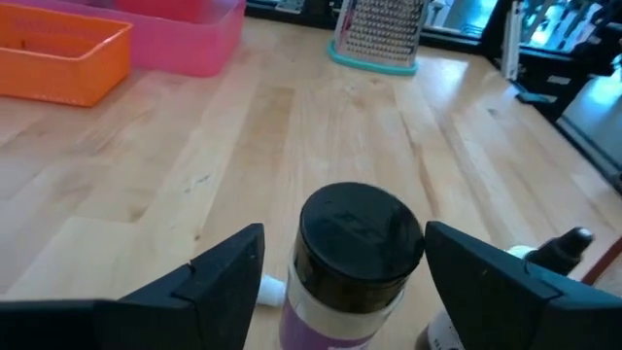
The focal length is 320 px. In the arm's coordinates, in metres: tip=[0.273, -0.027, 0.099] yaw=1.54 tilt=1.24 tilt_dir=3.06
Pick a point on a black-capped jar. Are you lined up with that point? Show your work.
Black-capped jar: pixel (355, 262)
Spot straight below the gripper: (342, 233)
Error right in the image ~ 0.001 m
Error up in the image ~ -0.019 m
Image right, in the arm's axes = (cos(yaw), sin(yaw)) = (cos(1.54), sin(1.54)) = (0.031, 1.000)
Image up, in the arm's axes = (-sin(yaw), cos(yaw)) = (-1.000, 0.031)
Move = error right * image right + error up * image up = 0.001 * (0.031, 1.000) + (-0.019) * (-1.000, 0.031) = (0.019, 0.000) m
New position = tip + move = (0.273, -0.027) + (0.019, 0.000) = (0.292, -0.027) m
Distance to move = sqrt(0.019**2 + 0.000**2) = 0.019 m
Lined up (within 0.02 m)? 0.019 < 0.02, so yes
